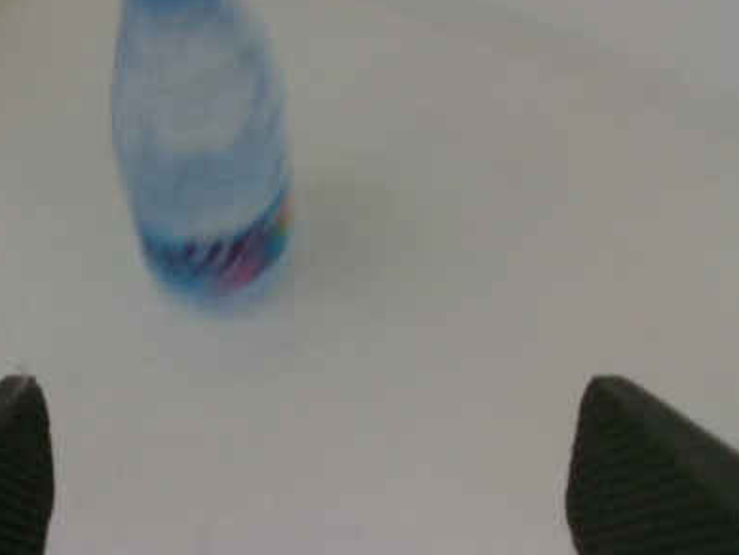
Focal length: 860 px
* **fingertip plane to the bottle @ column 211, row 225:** 21 centimetres
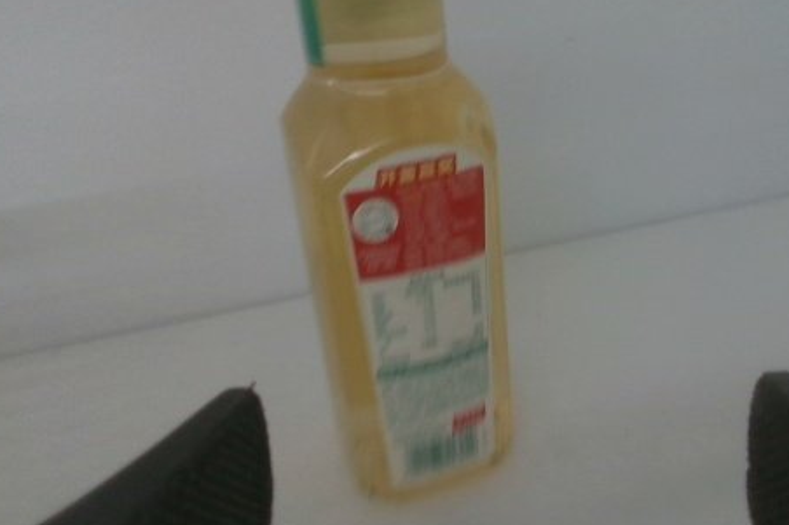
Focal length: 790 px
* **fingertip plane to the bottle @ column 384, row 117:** 11 centimetres
